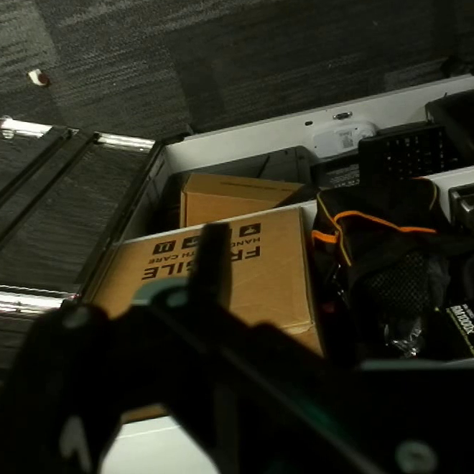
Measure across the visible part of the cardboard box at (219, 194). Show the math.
Actual size ≈ 19.8 cm
Opposite edges: (181, 202), (282, 181)
Size in the image = sqrt((282 - 181)^2 + (202 - 181)^2) = 103 px
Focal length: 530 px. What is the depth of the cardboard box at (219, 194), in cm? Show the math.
Depth = focal length * actual size / size in the image = 530 * 19.8 / 103 = 101.9 cm
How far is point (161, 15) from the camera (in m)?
1.236
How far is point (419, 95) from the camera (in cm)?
122.3
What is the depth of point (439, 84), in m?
1.220
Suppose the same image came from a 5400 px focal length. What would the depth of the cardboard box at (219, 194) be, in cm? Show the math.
Depth = focal length * actual size / size in the image = 5400 * 19.8 / 103 = 1038.1 cm
